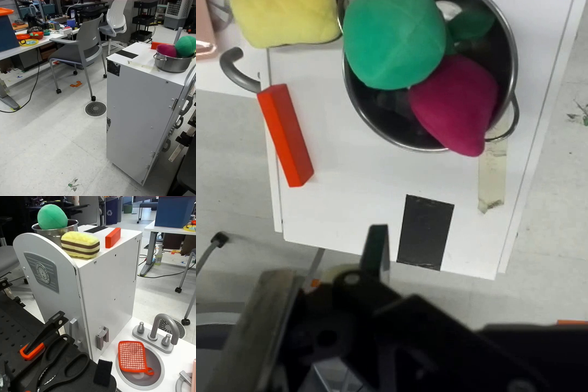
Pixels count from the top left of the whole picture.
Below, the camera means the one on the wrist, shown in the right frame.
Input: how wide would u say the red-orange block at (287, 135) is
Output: about 27 millimeters
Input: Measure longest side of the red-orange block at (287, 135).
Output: about 91 millimeters
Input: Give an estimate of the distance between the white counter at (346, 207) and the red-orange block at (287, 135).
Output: about 96 millimeters
